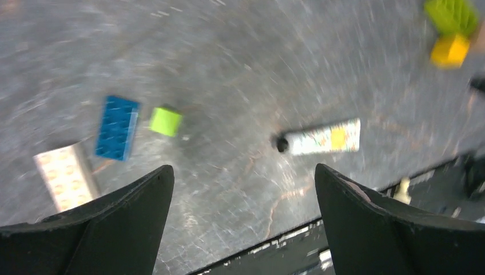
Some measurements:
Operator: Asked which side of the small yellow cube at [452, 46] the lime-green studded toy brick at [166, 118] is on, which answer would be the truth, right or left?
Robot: left
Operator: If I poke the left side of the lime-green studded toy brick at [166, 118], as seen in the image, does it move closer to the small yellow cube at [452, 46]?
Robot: yes
